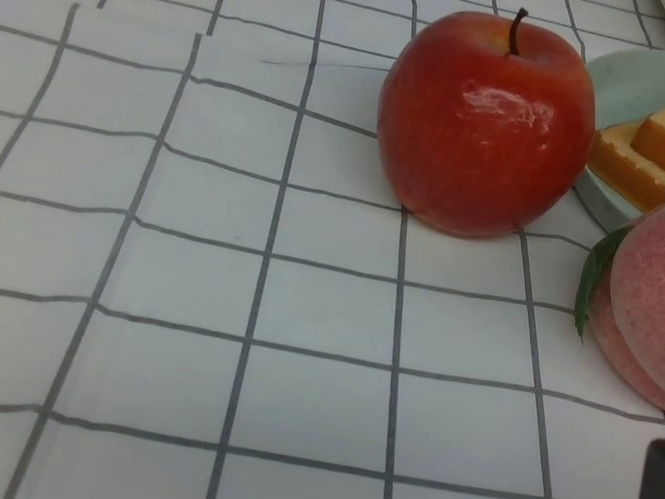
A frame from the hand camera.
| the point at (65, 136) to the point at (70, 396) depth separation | 79 mm |
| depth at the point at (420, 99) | 269 mm |
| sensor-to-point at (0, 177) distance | 277 mm |
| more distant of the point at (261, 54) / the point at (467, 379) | the point at (261, 54) |
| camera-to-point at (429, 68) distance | 268 mm |
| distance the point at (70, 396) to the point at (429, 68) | 149 mm |
